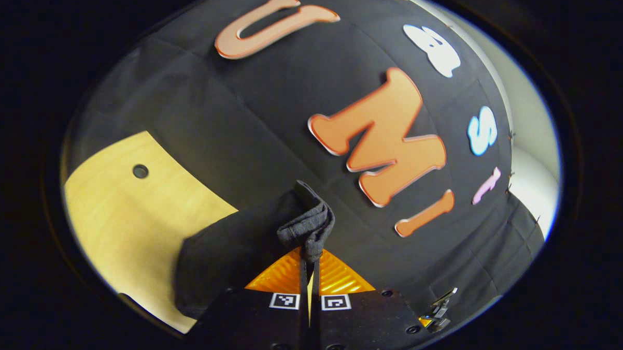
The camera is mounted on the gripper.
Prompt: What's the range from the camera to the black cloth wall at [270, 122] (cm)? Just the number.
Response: 39.1

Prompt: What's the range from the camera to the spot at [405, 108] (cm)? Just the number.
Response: 34.5

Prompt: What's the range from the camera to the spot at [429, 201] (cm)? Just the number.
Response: 45.3

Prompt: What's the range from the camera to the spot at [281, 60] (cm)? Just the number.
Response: 29.4

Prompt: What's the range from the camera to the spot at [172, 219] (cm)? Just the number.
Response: 31.1

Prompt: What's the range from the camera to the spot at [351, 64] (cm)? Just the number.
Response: 29.7

